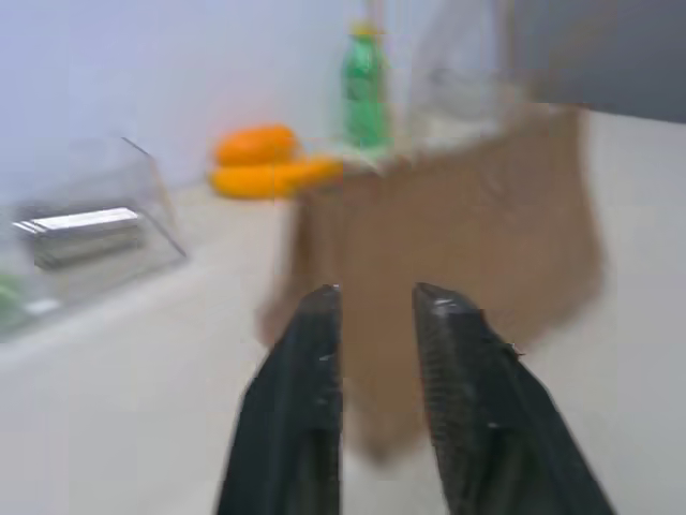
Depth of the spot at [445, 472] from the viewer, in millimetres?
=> 74 millimetres
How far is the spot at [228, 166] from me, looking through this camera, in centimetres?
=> 57.1 centimetres
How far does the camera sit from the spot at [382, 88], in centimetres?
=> 60.1 centimetres
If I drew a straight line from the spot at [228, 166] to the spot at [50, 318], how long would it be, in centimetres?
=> 29.7 centimetres
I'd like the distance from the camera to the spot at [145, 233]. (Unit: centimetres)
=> 43.4 centimetres
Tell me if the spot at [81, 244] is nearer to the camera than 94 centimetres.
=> Yep
